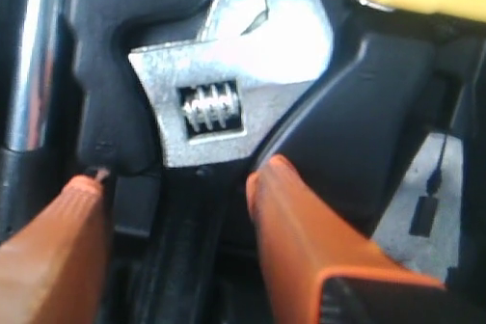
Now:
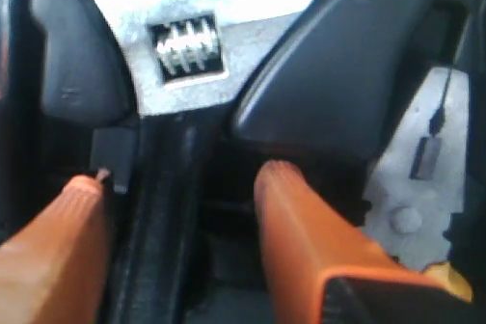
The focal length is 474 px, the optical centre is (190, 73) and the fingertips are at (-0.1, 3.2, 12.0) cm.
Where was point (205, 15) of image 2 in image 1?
[229, 80]
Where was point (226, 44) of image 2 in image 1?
[246, 106]
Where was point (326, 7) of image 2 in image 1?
[336, 78]
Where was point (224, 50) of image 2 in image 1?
[244, 111]
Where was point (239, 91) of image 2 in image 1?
[256, 148]
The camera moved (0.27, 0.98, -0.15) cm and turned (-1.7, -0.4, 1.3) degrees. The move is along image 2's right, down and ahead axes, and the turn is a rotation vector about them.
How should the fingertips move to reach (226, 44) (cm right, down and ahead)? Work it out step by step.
Match in image 1: (246, 106)
Lens distortion: small
With the camera's turn undone = (246, 106) rotated by (1.7, 0.4, -1.3) degrees = (250, 91)
Parallax in y = 91 - 44 = 47 px
Pixels from centre = 91 - 73 = 18 px
Depth = (focal length × move down - pixels from centre × move ahead) / parallax = (474 × 0.98 - 18 × (-0.15)) / 47 = (464.52 - (-2.7)) / 47 = 467.22 / 47 = 9.9 cm
Right of the camera = (x - centre x) × depth / focal length = (226 - 190) × 9.9 / 474 = 0.8 cm
Down from the camera = (y - centre y) × depth / focal length = (44 - 73) × 9.9 / 474 = -0.6 cm
Offset = (right, down, depth) - fingertips = (0.8, -0.6, 9.9) - (-0.1, 3.2, 12.0) = (0.9, -3.8, -2.1) cm
If I closed now, would that point be between the fingertips? no
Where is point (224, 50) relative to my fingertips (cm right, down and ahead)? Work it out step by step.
Match in image 1: (244, 111)
Lens distortion: small
With the camera's turn undone = (244, 111) rotated by (1.7, 0.4, -1.3) degrees = (248, 96)
Parallax in y = 96 - 50 = 46 px
Pixels from centre = 96 - 73 = 23 px
Depth = (focal length × move down - pixels from centre × move ahead) / parallax = (474 × 0.98 - 23 × (-0.15)) / 46 = (464.52 - (-3.45)) / 46 = 467.97 / 46 = 10.2 cm
Right of the camera = (x - centre x) × depth / focal length = (224 - 190) × 10.2 / 474 = 0.7 cm
Down from the camera = (y - centre y) × depth / focal length = (50 - 73) × 10.2 / 474 = -0.5 cm
Offset = (right, down, depth) - fingertips = (0.7, -0.5, 10.2) - (-0.1, 3.2, 12.0) = (0.8, -3.7, -1.8) cm
If I closed now, would that point be between the fingertips? no
